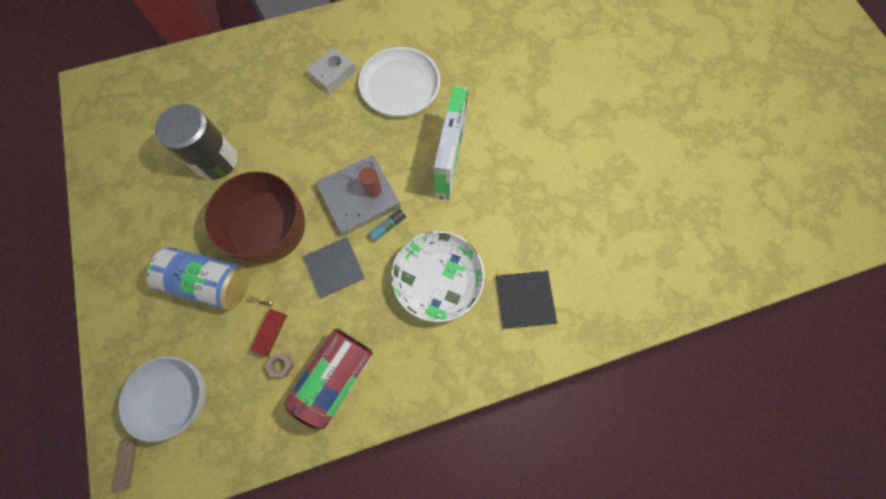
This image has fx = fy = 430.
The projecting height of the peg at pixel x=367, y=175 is 48 millimeters.
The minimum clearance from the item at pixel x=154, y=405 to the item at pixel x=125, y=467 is 27 millimeters.
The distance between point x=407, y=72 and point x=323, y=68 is 149 millimeters.
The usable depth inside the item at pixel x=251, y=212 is 60 millimeters.
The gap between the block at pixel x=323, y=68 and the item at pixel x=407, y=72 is 17 millimeters.
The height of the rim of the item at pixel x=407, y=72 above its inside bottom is 16 millimeters.
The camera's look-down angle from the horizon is 73°.
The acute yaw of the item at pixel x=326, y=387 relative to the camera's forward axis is 31°.
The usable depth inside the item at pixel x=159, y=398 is 39 millimeters.
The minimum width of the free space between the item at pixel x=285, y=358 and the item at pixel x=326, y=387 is 30 millimeters.
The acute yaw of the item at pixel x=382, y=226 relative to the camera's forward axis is 49°.
